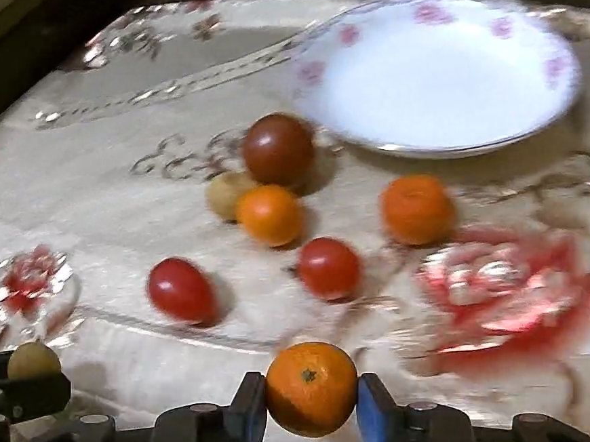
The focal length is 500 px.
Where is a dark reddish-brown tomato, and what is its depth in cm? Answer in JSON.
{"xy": [279, 149], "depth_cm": 25.4}
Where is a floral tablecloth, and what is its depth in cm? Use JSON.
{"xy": [551, 207], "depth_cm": 23.9}
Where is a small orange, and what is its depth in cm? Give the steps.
Position in the image: (311, 388)
Endpoints: (311, 342), (311, 437)
Size in the image = 437 - 342 = 95 px
Physical size ≈ 2.6 cm
Distance from the camera = focal length * physical size / size in the image = 500 * 2.6 / 95 = 13.7 cm
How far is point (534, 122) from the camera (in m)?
0.252
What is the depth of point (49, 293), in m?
0.257
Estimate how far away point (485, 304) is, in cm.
21.5
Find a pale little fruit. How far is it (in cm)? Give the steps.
Position in the image: (226, 194)
Endpoints: (215, 213), (239, 171)
Size in the image = sqrt((239 - 215)^2 + (213 - 171)^2) = 48 px
Physical size ≈ 2.6 cm
Distance from the camera = focal length * physical size / size in the image = 500 * 2.6 / 48 = 27.1 cm
